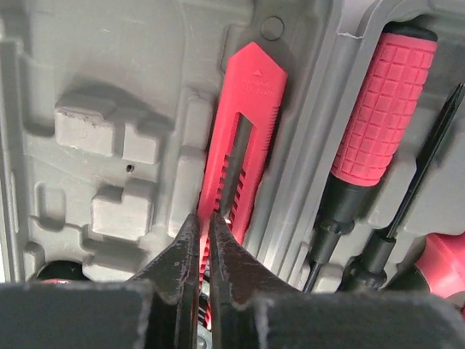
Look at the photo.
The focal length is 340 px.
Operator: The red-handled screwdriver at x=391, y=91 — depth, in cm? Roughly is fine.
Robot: 11 centimetres
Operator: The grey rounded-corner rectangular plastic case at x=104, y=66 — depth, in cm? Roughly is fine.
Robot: 14 centimetres
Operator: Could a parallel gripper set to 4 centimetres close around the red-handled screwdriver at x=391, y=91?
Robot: Yes
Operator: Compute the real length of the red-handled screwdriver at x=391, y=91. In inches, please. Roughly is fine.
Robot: 4 inches
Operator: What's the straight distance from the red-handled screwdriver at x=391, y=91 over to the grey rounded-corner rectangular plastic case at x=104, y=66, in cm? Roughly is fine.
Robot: 11 centimetres
